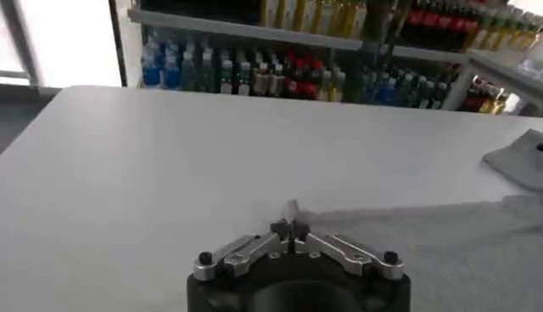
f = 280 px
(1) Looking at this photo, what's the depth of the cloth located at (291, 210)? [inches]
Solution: around 9.2 in
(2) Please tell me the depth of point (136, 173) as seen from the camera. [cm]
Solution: around 25.2 cm
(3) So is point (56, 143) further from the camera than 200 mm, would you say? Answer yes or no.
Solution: yes
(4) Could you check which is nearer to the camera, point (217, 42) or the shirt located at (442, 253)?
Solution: the shirt located at (442, 253)
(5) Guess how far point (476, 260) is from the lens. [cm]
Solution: around 23.7 cm
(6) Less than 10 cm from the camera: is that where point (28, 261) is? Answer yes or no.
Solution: no
